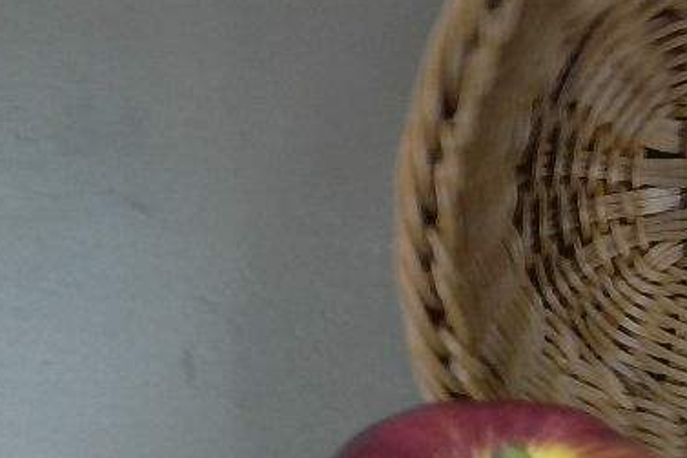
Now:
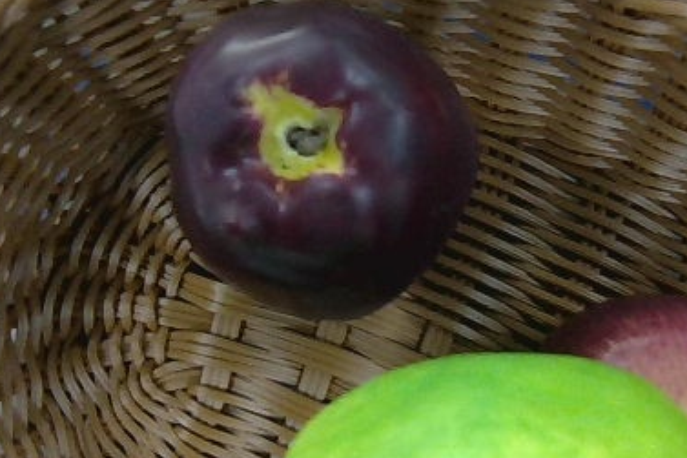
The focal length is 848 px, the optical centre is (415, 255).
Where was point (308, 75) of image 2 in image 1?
moved
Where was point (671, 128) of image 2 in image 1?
out of view
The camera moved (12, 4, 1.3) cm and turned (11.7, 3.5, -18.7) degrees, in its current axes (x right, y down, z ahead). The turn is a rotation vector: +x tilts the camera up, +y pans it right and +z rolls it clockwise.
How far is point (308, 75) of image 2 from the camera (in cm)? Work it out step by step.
In image 1: it moved, so can't triangulate
Depth: about 17.5 cm
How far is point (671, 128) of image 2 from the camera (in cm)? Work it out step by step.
In image 1: out of view, so can't triangulate
Depth: about 22.9 cm
